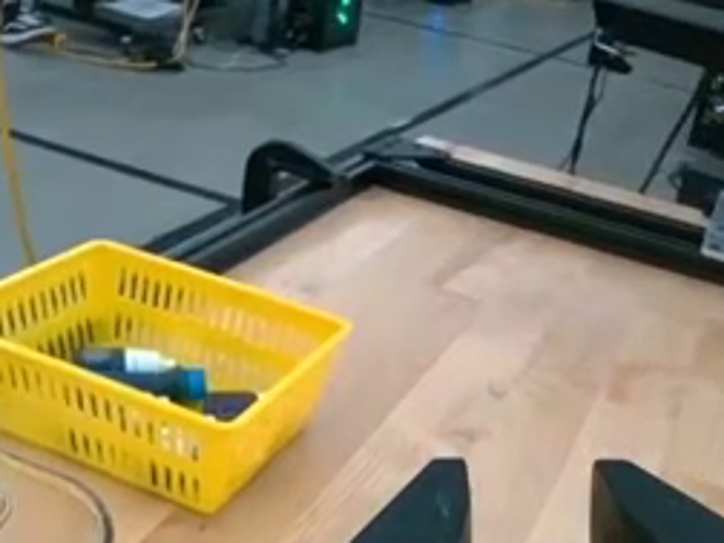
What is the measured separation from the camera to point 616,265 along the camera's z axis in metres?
0.718

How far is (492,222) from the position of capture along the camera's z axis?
2.498 ft

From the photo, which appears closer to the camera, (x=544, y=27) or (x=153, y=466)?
(x=153, y=466)

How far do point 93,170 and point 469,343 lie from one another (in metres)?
2.654

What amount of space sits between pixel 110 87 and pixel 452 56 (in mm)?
2041

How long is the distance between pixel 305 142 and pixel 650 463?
125.62 inches

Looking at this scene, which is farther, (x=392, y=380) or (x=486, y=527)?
(x=392, y=380)

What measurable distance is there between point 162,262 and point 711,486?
0.995 ft

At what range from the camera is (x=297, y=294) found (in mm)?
601

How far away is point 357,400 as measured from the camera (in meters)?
0.496

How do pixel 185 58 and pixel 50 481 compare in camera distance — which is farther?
pixel 185 58

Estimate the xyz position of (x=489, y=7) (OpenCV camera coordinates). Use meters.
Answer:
(0.819, -1.662, 5.933)

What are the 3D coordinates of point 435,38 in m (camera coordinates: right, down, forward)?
(0.429, -1.316, 5.363)

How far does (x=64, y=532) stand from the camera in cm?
38.3

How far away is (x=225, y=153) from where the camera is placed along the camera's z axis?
3.340m

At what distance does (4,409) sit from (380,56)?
4.743 metres

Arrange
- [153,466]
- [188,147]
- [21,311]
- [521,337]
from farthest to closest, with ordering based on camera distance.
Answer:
[188,147], [521,337], [21,311], [153,466]

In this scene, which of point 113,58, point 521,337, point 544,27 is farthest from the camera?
point 544,27

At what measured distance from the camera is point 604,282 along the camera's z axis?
2.228ft

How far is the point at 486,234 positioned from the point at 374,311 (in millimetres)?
180

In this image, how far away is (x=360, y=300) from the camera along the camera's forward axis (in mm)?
604

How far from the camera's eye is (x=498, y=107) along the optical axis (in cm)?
430.2

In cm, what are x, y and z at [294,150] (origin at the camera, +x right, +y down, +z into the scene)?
(-5.1, -9.4, 74.7)
